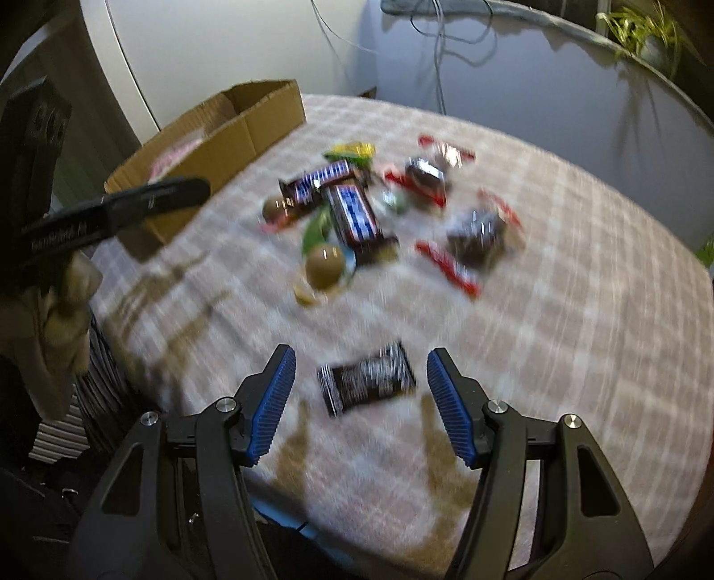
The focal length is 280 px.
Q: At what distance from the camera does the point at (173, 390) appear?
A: It's about 15.1 centimeters away.
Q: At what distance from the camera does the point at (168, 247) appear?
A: It's about 22.6 centimeters away.
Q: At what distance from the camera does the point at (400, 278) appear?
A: It's about 18.1 centimeters away.
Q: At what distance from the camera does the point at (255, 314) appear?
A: It's about 17.7 centimeters away.
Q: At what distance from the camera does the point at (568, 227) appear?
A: It's about 19.0 centimeters away.
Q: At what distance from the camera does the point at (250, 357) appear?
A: It's about 16.1 centimeters away.
